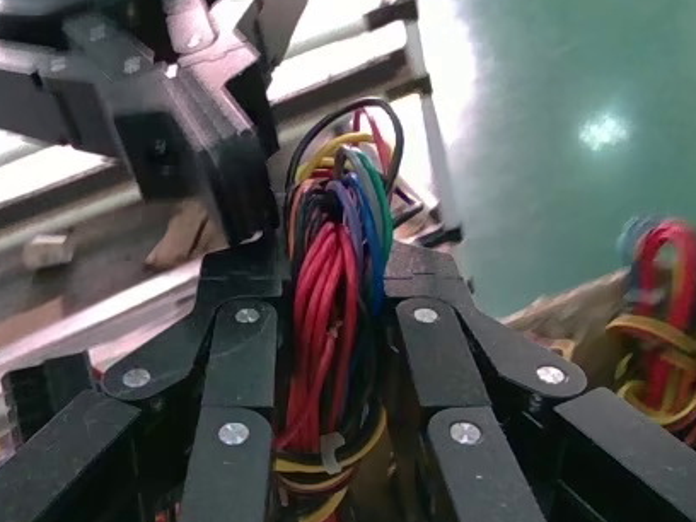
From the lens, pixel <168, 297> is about 137 cm away.
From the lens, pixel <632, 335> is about 37 cm away.
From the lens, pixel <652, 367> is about 37 cm away.
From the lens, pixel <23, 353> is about 133 cm away.
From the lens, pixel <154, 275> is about 144 cm away.
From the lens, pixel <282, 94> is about 104 cm away.
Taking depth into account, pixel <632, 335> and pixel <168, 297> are 110 cm apart.
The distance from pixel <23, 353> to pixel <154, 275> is 28 cm.
